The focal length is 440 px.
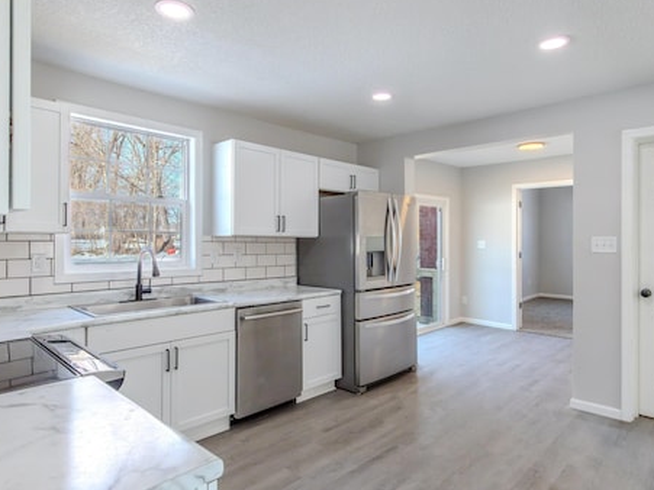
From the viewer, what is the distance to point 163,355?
268 centimetres

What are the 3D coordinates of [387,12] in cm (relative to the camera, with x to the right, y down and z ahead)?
(30, -113, 209)

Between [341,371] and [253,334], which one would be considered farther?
[341,371]

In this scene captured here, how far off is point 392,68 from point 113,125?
198cm

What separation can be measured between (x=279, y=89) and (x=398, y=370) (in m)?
2.65

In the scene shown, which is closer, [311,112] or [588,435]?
[588,435]

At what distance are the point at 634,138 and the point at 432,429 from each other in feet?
8.16

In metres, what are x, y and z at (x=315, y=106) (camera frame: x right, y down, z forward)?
(-0.09, -1.13, 3.55)

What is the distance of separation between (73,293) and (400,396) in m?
2.54

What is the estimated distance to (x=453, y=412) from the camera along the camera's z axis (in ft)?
10.6

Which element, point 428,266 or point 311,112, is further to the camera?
point 428,266

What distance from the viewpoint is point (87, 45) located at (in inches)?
99.3

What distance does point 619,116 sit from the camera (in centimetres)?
304

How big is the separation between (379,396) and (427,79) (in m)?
2.51

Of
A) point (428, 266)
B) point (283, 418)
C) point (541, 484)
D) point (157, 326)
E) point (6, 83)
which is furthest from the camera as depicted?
point (428, 266)

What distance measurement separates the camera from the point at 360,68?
2776mm

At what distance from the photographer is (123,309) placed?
3007mm

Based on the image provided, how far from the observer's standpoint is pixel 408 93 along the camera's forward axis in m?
3.21

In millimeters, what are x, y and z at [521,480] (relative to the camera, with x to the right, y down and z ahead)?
(1055, 1274, 2307)

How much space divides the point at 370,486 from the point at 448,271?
14.0 ft

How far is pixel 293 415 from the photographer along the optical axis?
3266 mm

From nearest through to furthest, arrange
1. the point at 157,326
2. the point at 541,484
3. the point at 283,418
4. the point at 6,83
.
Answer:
the point at 6,83
the point at 541,484
the point at 157,326
the point at 283,418

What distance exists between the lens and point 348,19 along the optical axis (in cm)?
217
